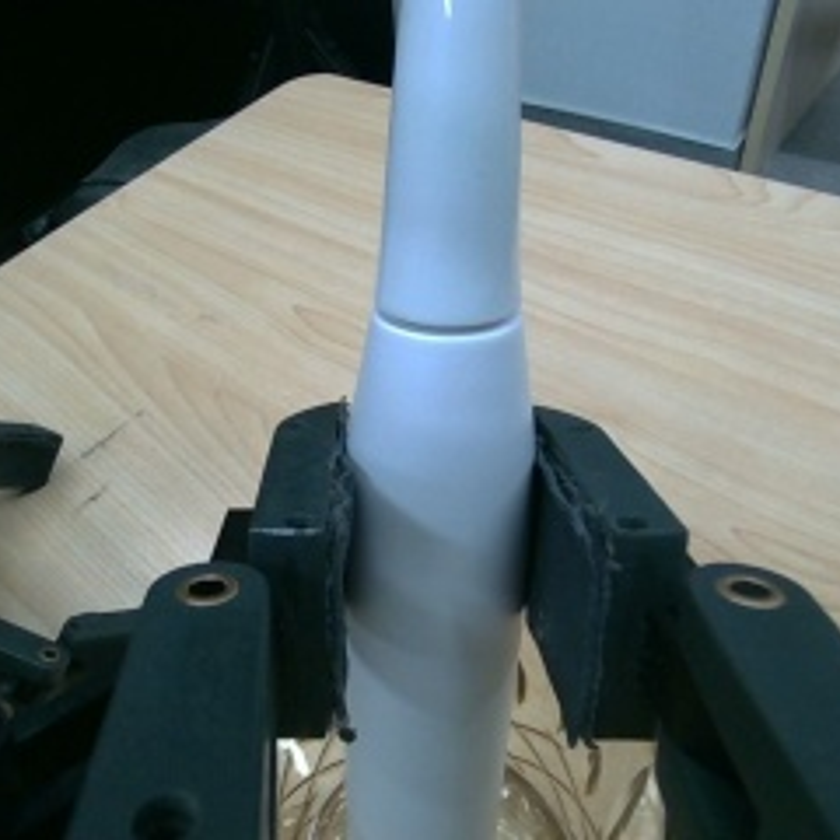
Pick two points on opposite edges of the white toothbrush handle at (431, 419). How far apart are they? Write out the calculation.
True size ≈ 2.2 cm
Opposite edges: (348, 418), (533, 421)
Size in pixels = √((533 − 348)² + (421 − 418)²) = 185 px
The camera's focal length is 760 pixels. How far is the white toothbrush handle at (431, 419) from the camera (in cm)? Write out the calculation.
Depth = focal length × true size / size in pixels = 760 × 2.2 / 185 = 9.0 cm
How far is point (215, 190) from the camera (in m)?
0.406
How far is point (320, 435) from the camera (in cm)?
9.3
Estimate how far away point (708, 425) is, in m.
0.260
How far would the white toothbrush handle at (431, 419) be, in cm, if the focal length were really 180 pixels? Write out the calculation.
Depth = focal length × true size / size in pixels = 180 × 2.2 / 185 = 2.1 cm
